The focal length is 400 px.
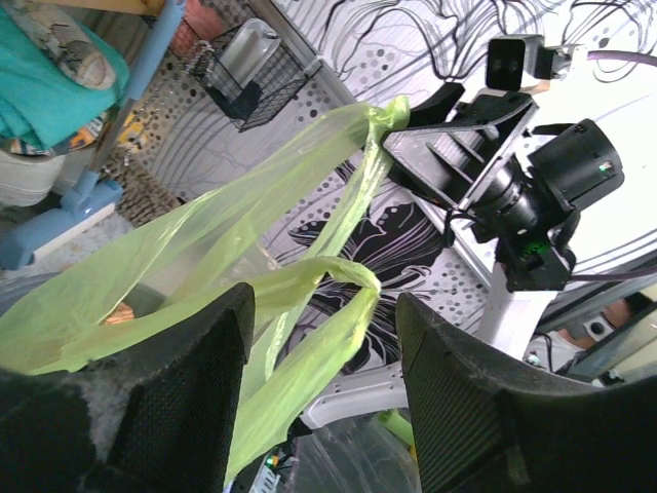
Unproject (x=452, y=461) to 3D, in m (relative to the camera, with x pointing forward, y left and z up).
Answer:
(0.080, -0.025, -0.042)

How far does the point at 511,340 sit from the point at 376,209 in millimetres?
418

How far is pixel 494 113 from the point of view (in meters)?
0.303

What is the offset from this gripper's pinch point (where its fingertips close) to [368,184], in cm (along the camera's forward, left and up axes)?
(13.6, -3.0, 6.5)

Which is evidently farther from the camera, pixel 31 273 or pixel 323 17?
pixel 323 17

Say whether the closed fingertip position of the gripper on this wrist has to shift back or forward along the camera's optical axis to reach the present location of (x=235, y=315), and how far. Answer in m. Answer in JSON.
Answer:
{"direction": "back", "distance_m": 0.031}

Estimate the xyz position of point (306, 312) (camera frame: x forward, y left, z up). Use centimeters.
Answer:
(99.0, 5.4, -14.8)

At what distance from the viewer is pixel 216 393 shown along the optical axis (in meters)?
0.101

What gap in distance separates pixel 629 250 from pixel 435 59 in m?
0.502

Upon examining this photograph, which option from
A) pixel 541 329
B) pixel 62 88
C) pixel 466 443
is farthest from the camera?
pixel 541 329

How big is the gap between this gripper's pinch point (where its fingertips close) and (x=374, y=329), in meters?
0.837

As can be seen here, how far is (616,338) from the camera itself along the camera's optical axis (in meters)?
0.658

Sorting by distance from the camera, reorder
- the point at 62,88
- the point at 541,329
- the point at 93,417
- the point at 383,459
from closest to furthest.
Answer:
1. the point at 93,417
2. the point at 62,88
3. the point at 541,329
4. the point at 383,459

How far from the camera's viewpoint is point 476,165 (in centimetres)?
30.1

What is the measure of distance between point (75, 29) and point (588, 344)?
0.988 m

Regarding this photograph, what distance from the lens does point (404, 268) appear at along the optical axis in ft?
2.862

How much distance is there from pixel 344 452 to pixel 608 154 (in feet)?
2.578

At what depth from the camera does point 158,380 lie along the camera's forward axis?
0.219 ft

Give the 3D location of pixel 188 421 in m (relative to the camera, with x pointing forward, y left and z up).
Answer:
(0.082, 0.029, -0.035)

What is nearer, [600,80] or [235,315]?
[235,315]

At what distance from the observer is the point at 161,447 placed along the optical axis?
0.070m

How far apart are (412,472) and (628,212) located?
2.585 ft

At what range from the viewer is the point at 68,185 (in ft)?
2.098

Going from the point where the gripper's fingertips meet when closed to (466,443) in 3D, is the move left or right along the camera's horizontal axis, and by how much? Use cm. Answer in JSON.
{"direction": "right", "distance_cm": 2.7}

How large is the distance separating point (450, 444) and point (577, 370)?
29.23 inches

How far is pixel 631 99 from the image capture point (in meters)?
0.638

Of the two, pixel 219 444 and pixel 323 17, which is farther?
pixel 323 17
